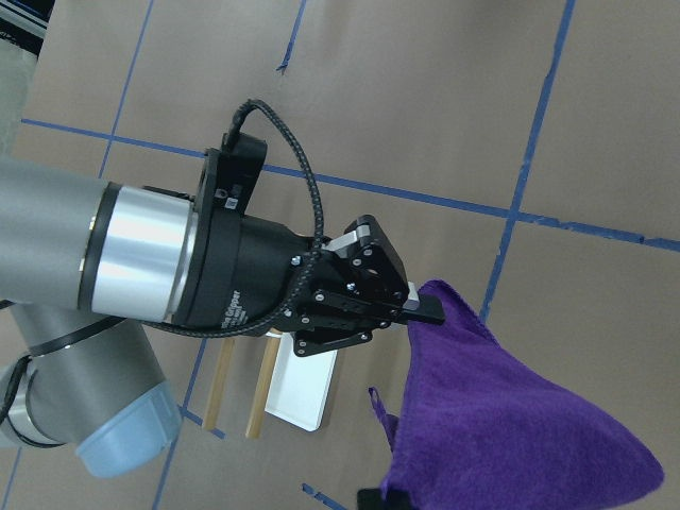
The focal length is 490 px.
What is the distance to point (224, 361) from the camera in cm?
56.9

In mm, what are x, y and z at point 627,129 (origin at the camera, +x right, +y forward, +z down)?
(293, 503, -128)

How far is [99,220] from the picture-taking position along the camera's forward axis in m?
0.27

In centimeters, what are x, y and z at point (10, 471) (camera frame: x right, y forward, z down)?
(-68.0, 100.2, 44.8)

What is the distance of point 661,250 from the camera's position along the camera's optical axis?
0.47m

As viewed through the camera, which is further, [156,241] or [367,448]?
[367,448]

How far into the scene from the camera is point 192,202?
306 millimetres

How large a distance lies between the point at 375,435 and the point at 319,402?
8.8cm

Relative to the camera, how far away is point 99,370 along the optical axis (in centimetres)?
33.4

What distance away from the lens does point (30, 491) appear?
956mm

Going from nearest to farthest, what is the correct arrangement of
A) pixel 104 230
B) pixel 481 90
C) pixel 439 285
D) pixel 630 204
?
pixel 104 230, pixel 439 285, pixel 630 204, pixel 481 90

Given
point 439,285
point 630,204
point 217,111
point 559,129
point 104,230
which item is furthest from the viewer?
point 217,111

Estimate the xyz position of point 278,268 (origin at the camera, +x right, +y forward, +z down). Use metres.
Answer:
(-0.038, 0.301, 0.009)

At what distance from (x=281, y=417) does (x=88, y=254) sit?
46.6 cm

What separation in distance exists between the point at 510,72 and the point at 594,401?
14.69 inches

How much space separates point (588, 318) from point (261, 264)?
362 millimetres

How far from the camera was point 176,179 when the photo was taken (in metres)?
0.87

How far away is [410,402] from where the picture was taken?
223 mm

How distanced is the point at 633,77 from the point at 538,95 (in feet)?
0.31

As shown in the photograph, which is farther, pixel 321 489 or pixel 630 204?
pixel 321 489

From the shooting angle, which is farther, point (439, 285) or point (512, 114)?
point (512, 114)

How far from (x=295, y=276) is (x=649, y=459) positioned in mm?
214

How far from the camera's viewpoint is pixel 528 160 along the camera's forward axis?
55.1 centimetres
